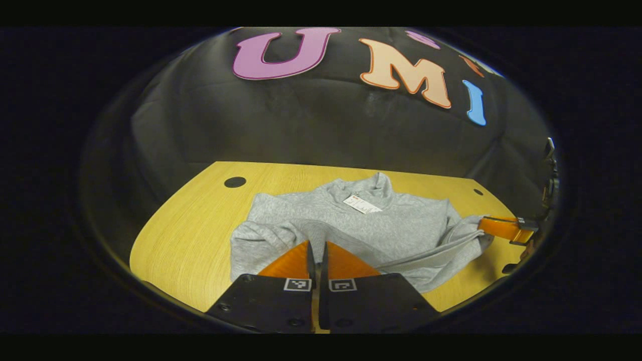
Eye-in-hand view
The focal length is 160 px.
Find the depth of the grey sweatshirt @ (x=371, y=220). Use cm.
25.8 centimetres from the camera.
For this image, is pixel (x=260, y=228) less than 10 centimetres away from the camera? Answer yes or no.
no
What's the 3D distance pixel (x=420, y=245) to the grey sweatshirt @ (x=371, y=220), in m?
Just about 0.099 metres.
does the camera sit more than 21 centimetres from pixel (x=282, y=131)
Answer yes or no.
yes
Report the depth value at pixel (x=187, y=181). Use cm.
Looks like 42.4 centimetres.
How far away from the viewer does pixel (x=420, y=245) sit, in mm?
Estimated at 204 millimetres.
